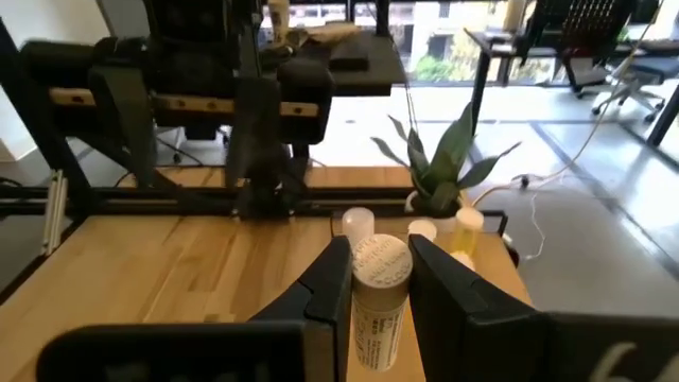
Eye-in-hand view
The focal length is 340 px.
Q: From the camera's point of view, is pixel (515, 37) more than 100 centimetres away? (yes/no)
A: yes
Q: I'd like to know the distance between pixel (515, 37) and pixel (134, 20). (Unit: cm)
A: approximately 246.2 centimetres
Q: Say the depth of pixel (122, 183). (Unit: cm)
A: approximately 77.0 centimetres
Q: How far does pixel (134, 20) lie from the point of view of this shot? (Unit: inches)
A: approximately 89.3 inches
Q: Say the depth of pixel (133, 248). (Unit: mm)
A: approximately 604 millimetres
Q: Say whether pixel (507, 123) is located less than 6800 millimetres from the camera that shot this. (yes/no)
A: yes
